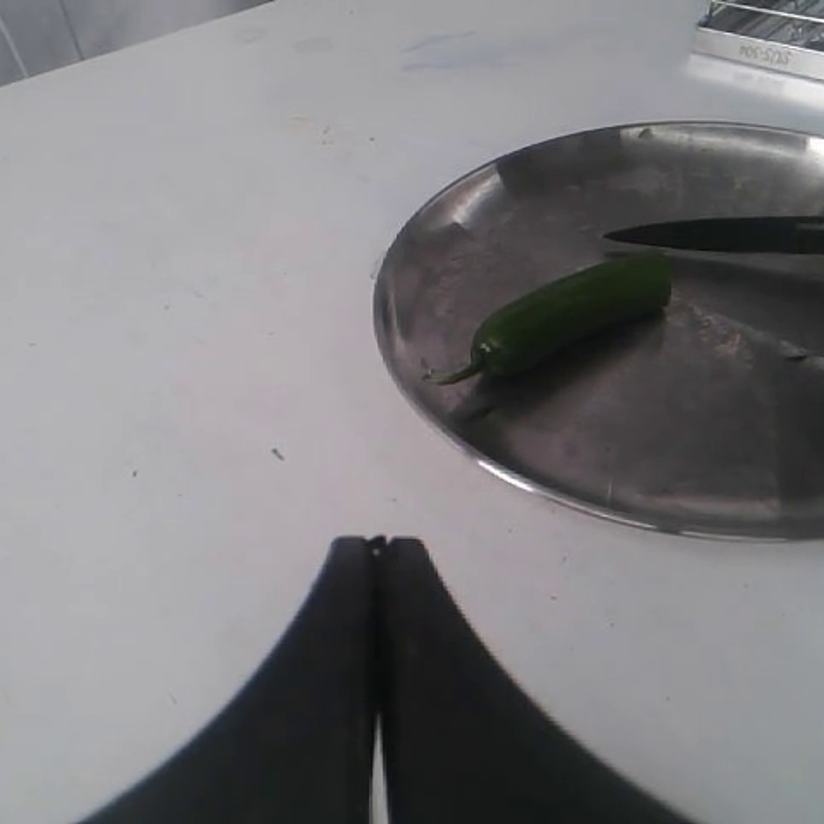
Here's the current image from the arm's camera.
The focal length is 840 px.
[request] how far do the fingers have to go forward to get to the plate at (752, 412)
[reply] ~0.183 meters
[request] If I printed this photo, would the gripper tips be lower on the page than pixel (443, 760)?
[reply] no
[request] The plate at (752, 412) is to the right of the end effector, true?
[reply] yes
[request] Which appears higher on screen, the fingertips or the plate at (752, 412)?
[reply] the plate at (752, 412)
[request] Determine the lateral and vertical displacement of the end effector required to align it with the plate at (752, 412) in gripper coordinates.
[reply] 0.138 meters to the right / 0.050 meters down
